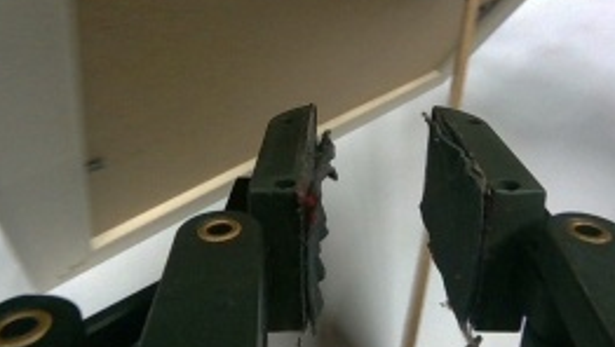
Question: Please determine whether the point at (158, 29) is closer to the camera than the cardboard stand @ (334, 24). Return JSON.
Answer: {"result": true}

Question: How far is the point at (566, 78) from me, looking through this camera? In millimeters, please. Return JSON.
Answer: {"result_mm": 346}

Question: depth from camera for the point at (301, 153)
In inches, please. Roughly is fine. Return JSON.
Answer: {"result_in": 3}

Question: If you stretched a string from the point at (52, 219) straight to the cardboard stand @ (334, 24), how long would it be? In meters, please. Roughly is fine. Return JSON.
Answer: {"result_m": 0.10}

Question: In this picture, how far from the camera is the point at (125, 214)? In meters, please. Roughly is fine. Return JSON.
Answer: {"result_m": 0.20}

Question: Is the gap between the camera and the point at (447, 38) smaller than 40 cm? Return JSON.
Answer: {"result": true}

